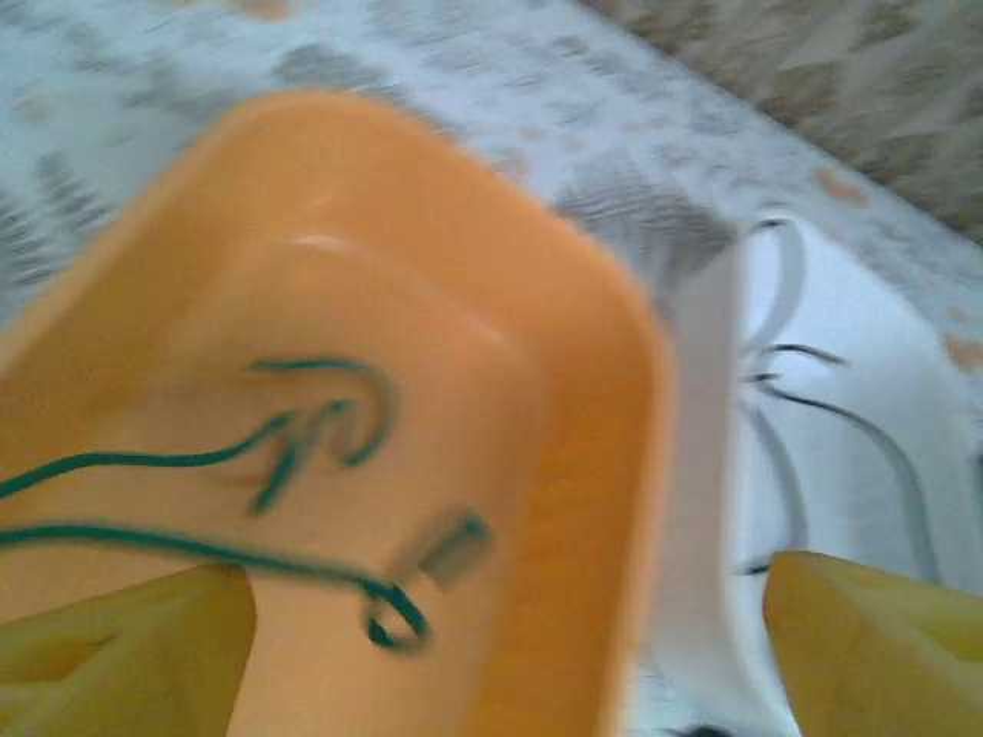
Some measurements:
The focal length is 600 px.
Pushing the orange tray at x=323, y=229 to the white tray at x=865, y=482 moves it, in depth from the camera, farther
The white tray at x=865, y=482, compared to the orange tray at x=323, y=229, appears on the right side in the image.
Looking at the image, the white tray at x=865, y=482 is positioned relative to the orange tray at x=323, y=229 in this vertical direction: down.
